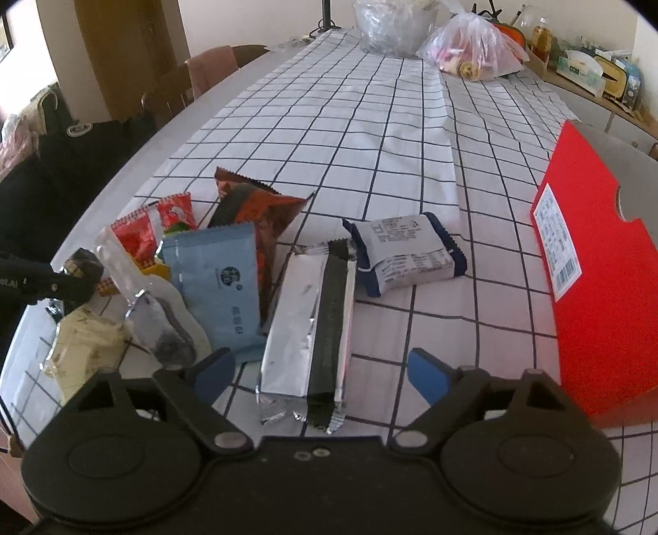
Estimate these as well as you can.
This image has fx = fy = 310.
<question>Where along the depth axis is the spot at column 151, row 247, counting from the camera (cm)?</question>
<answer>20.5</answer>
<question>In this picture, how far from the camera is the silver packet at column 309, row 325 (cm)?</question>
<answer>17.2</answer>
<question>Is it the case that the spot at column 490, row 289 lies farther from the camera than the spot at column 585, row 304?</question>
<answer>Yes</answer>
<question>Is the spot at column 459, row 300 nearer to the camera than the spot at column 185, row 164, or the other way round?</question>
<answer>spot at column 459, row 300</answer>
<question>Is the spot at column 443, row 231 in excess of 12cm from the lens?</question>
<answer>Yes</answer>
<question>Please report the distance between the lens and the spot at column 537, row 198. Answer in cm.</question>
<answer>22.6</answer>
